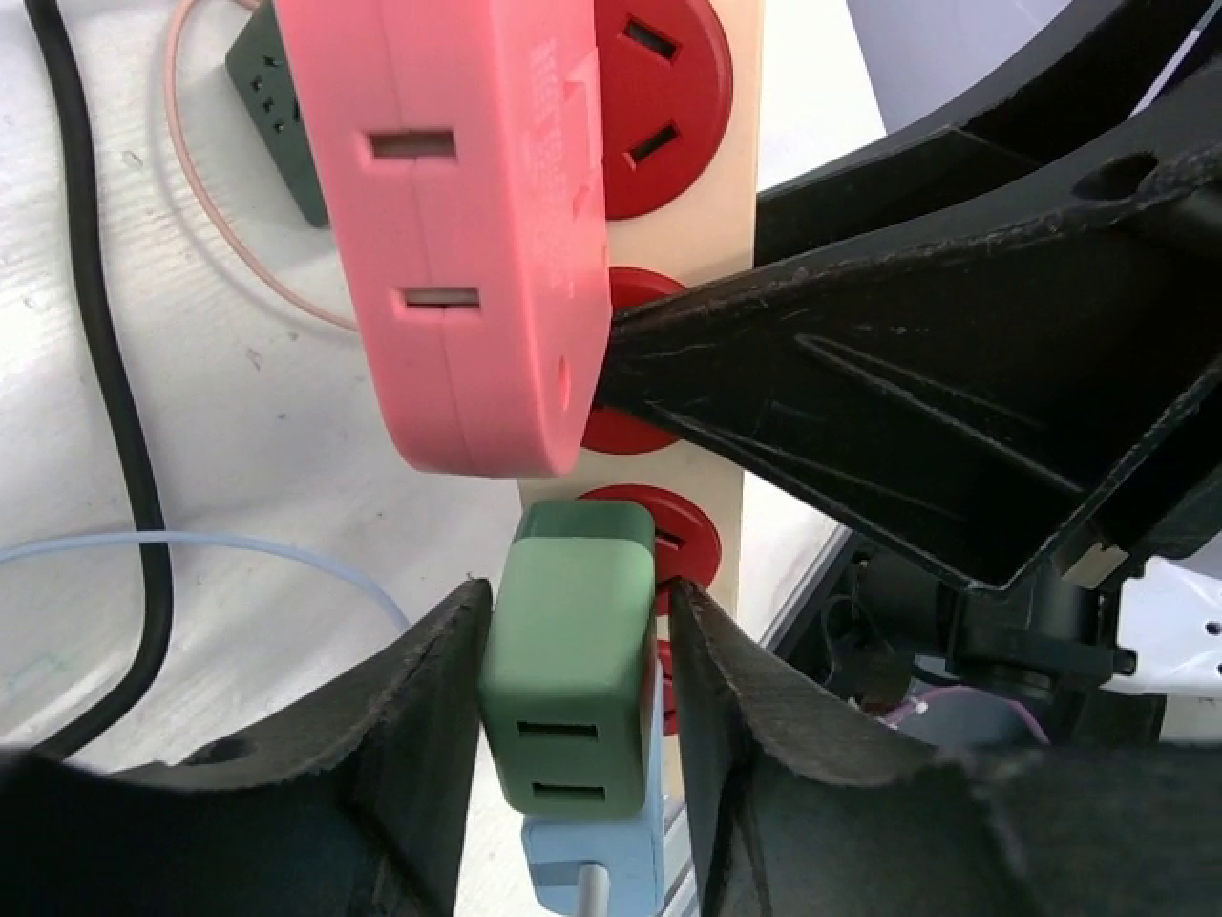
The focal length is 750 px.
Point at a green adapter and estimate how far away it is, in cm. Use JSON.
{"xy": [569, 654], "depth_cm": 11.8}
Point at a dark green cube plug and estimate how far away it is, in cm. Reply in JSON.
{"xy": [256, 62], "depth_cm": 21.4}
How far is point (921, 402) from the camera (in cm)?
11.5
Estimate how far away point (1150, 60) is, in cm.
12.6
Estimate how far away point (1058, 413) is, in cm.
11.3
